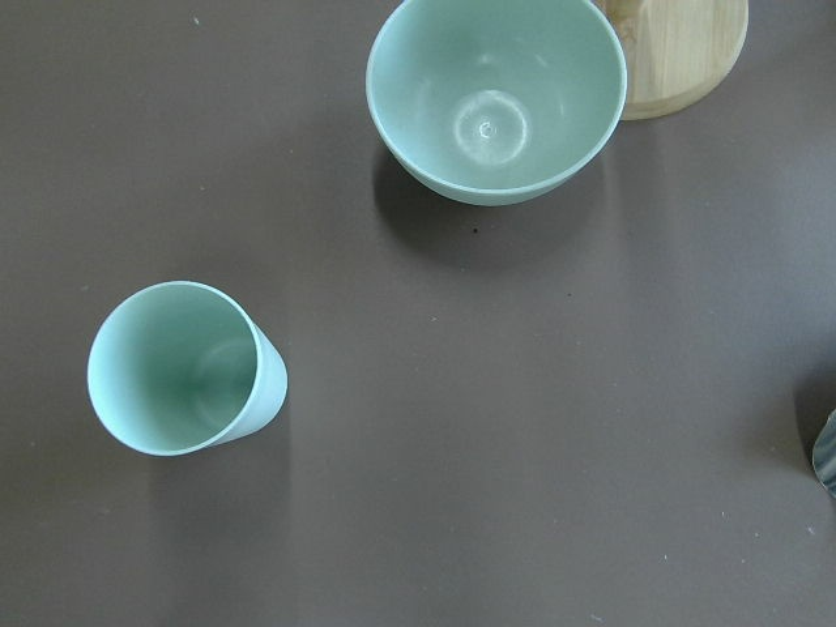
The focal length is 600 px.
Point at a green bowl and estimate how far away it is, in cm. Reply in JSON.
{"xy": [494, 97], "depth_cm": 36.2}
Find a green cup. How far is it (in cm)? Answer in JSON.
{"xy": [187, 378], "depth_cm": 33.7}
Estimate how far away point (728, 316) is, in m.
0.336
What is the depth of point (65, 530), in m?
0.330
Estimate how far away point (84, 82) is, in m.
0.393
